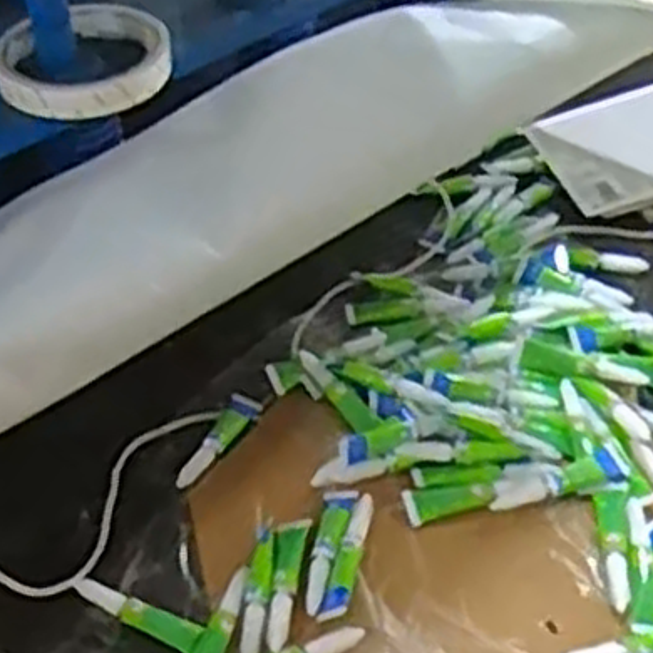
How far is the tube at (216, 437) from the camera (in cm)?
68.8
